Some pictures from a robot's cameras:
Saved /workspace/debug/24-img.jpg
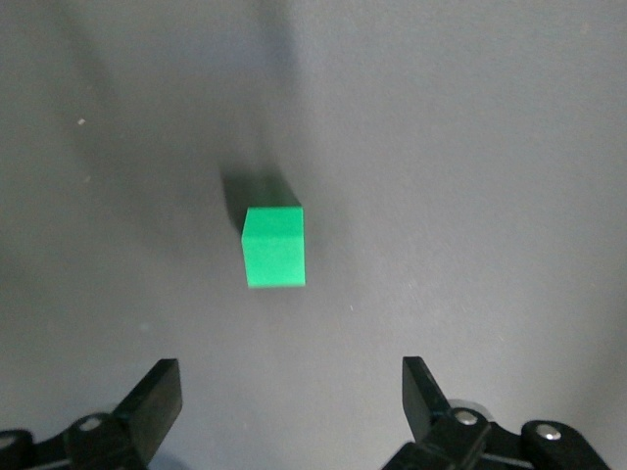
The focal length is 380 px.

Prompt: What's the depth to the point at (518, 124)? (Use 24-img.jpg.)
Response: 209 mm

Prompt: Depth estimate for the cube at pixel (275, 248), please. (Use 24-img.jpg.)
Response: 213 mm

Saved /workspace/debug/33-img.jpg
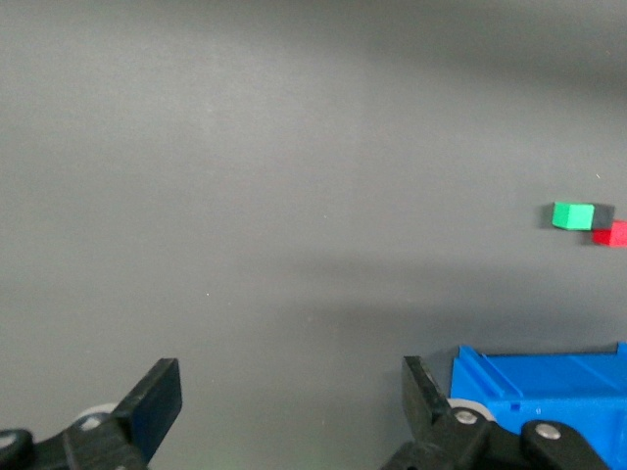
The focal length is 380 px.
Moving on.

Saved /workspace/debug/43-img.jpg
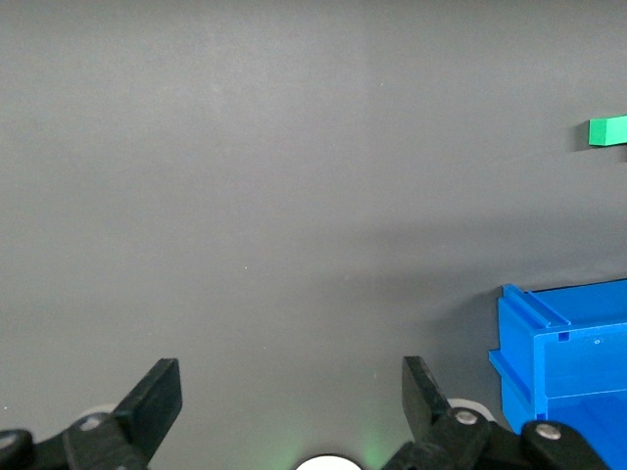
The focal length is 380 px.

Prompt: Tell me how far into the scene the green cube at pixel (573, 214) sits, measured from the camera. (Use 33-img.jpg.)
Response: 543 mm

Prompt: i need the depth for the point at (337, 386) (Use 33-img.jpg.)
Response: 614 mm

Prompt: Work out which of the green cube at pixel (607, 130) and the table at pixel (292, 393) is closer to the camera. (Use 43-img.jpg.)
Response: the green cube

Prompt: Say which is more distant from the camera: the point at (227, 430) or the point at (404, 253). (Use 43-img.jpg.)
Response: the point at (227, 430)

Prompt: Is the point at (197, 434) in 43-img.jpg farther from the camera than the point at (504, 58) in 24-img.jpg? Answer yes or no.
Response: yes

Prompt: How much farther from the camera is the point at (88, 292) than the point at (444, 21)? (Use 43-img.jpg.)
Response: 121 mm

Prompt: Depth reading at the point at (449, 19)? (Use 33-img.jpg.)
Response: 509 mm

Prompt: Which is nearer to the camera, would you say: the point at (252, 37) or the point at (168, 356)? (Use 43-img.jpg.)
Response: the point at (252, 37)

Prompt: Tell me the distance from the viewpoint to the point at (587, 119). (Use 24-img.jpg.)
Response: 209 mm

